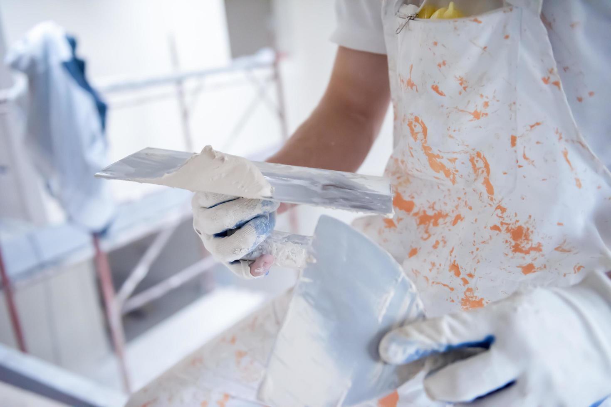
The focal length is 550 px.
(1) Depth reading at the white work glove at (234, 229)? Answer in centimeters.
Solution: 55.2
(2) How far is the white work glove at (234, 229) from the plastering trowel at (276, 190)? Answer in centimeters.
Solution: 7.8
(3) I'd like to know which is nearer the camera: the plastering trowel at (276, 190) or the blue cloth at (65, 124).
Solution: plastering trowel
